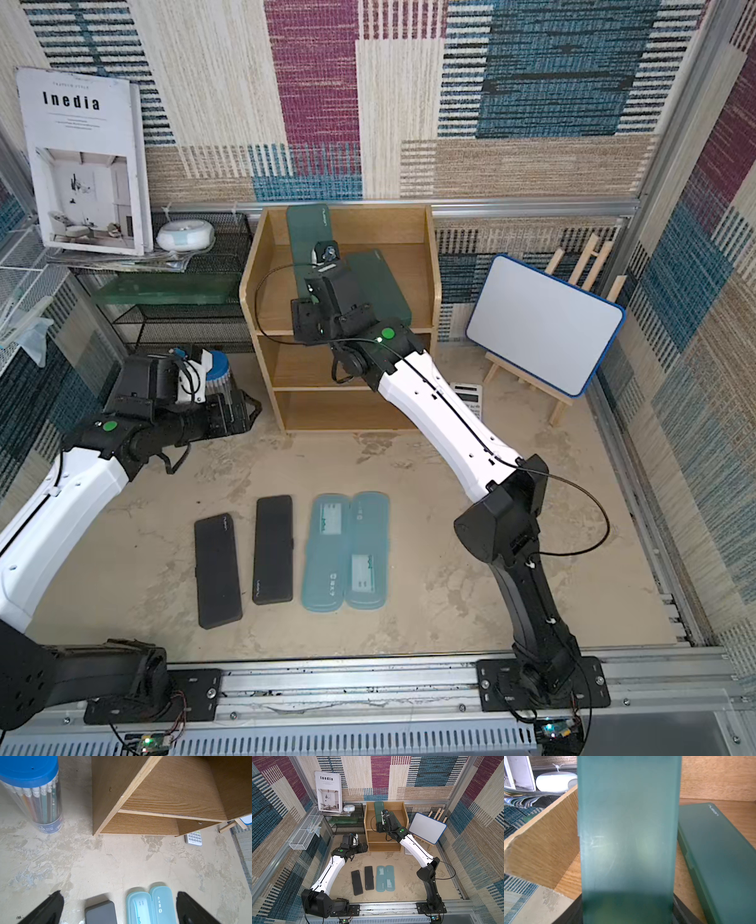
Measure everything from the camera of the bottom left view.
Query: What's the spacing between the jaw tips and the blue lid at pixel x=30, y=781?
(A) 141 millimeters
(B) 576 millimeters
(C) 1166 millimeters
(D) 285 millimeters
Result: A
